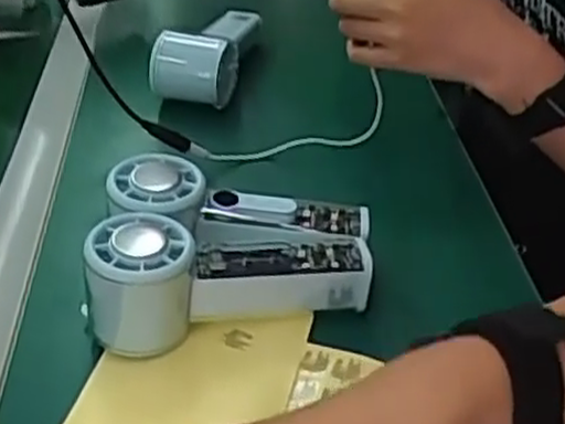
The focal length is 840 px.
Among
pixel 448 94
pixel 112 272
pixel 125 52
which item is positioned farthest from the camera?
pixel 125 52

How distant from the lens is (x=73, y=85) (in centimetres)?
78.3

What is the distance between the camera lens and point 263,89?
0.76m

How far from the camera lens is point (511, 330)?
31.1 centimetres

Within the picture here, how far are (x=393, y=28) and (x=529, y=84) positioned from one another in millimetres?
96

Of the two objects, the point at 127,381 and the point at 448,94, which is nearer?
the point at 127,381

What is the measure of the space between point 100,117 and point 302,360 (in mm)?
291

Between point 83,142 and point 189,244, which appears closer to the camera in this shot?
point 189,244

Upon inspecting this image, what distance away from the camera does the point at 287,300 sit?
0.46 meters

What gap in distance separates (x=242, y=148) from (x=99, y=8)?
0.25 m

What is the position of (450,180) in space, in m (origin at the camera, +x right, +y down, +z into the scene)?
(0.123, -0.023, 0.624)

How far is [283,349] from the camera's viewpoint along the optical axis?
45.2cm

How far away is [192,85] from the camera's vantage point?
65.3cm

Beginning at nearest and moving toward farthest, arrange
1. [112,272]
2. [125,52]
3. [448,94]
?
[112,272]
[448,94]
[125,52]

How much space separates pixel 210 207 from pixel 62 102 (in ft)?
1.23

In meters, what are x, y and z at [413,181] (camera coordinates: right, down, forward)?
(0.095, -0.022, 0.619)

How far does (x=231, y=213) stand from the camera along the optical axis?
485 millimetres

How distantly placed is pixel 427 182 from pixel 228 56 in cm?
18.5

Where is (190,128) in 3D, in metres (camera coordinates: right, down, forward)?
(-0.074, -0.067, 0.664)

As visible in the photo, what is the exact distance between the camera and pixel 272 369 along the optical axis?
445 mm

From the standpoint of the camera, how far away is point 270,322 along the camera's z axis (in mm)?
462

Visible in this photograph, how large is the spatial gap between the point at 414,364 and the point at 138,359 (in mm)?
184
